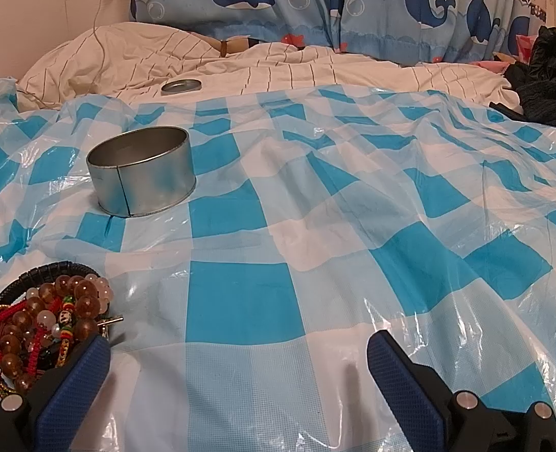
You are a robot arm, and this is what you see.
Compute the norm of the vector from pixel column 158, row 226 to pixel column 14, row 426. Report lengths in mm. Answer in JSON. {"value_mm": 206}
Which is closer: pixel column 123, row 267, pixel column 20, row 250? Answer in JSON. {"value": "pixel column 123, row 267"}
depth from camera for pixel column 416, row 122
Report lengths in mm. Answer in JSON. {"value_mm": 407}
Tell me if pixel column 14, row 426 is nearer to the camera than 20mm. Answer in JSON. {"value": false}
